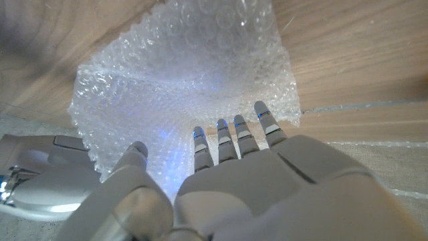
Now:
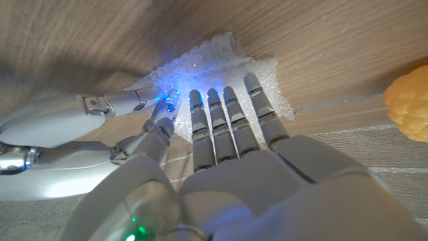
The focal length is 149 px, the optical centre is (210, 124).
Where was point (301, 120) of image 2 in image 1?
[307, 123]
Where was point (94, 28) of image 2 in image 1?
out of view
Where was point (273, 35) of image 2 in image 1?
out of view
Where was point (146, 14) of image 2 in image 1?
out of view
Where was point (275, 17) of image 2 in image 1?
out of view
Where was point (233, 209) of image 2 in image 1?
moved
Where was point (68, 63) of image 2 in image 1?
out of view
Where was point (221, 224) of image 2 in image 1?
moved
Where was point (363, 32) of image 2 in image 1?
out of view
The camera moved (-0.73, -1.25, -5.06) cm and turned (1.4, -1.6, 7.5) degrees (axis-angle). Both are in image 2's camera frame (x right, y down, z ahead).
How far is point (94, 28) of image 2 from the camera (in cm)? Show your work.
In image 1: out of view, so can't triangulate
Depth ≈ 12.1 cm
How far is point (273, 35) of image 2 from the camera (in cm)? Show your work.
In image 1: out of view, so can't triangulate
Depth ≈ 13.1 cm
